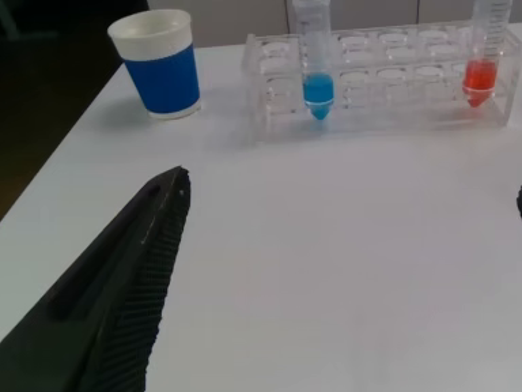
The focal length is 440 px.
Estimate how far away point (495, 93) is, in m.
0.402
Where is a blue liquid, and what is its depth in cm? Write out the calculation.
Location: (318, 93)
Edge pixels: (318, 72), (318, 119)
Size in pixels = 119 − 72 = 47 px
True size ≈ 4.2 cm
Distance = focal length × true size / size in pixels = 440 × 4.2 / 47 = 39.3 cm
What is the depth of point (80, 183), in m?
0.389
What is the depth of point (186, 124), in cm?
45.2
